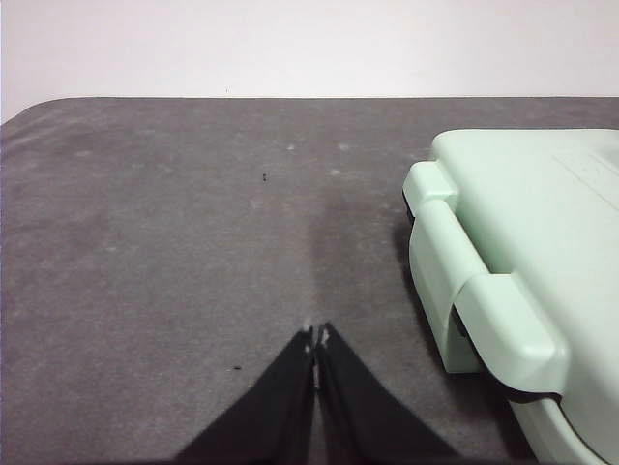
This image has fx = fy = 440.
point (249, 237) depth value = 14.3 inches
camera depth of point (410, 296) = 12.1 inches
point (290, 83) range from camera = 26.5 inches
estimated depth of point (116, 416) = 8.9 inches
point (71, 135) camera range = 21.2 inches
